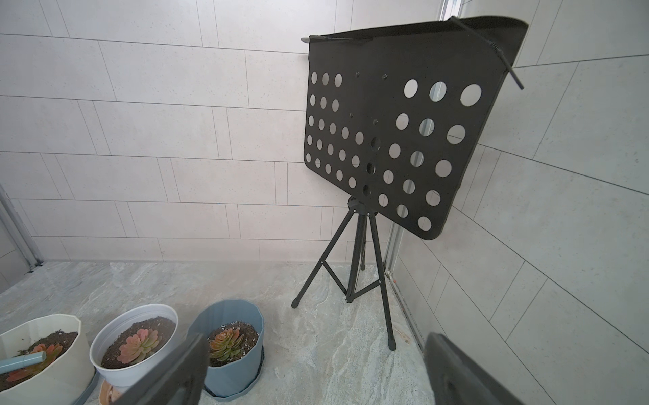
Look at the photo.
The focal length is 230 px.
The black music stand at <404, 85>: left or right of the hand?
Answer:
Right
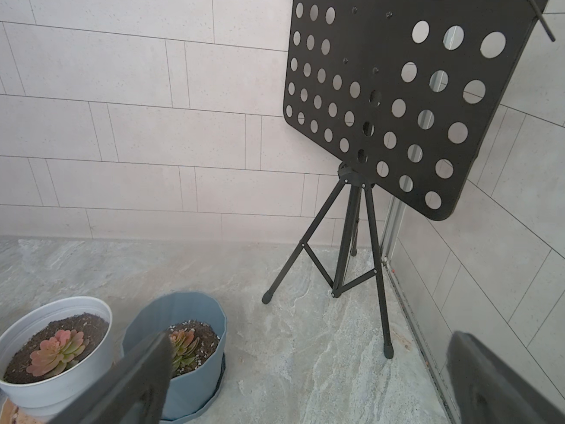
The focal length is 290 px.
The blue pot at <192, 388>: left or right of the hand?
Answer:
Left
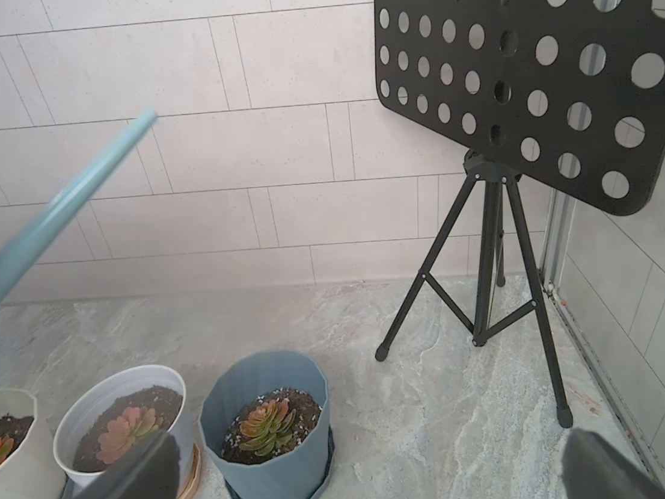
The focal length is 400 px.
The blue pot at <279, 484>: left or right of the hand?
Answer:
Left
